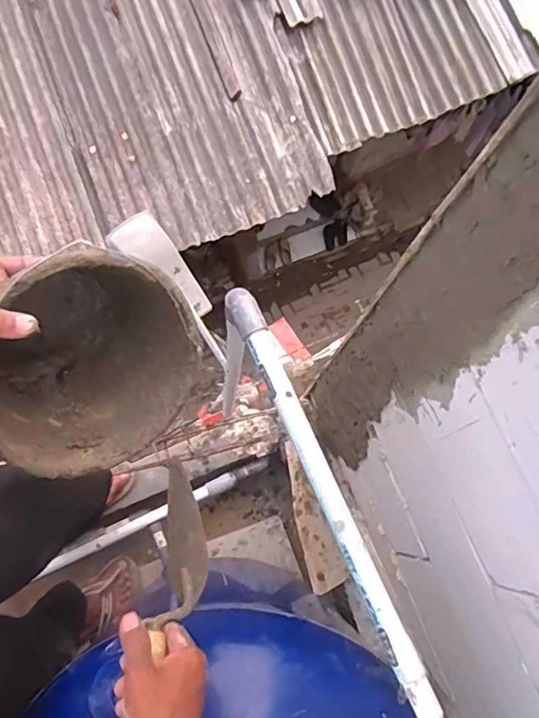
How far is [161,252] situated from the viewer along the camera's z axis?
4.390ft

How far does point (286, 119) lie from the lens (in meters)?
2.348

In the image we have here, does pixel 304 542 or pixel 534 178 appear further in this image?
pixel 304 542

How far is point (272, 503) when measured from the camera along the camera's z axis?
1.466 meters

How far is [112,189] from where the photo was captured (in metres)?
2.241

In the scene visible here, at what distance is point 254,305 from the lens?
623mm

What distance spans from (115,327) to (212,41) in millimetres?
2067

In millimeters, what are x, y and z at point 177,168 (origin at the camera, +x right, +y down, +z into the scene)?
(-386, -785, 2282)

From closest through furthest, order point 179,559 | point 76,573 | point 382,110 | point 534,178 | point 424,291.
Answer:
point 534,178, point 179,559, point 424,291, point 76,573, point 382,110

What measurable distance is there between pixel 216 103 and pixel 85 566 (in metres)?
1.918

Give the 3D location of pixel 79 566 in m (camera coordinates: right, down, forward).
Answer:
(-0.510, 0.556, 1.370)

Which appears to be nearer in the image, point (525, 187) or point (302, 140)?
point (525, 187)

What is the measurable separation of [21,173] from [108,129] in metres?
0.401

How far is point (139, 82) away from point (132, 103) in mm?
98

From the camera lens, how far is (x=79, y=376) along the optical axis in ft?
2.284

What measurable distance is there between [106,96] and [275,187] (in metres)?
0.778

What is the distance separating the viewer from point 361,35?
251.0 centimetres

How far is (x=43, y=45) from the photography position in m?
2.288

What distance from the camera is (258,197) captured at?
7.420 feet

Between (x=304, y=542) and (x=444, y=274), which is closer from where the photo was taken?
(x=444, y=274)

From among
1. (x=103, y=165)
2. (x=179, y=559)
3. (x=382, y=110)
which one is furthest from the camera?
(x=382, y=110)

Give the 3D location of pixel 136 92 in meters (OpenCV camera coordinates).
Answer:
(-0.554, -1.097, 2.290)

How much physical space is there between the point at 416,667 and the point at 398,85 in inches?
99.78
